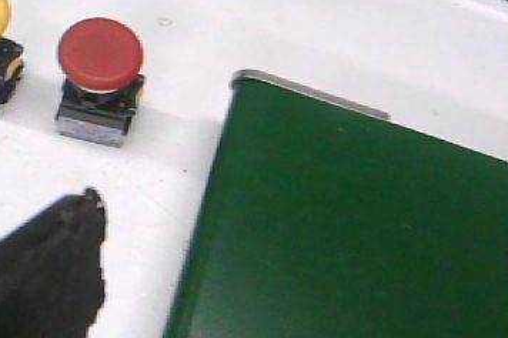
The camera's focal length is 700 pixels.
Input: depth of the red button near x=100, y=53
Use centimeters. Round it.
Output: 32 centimeters
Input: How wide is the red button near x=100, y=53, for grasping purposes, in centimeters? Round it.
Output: 4 centimeters
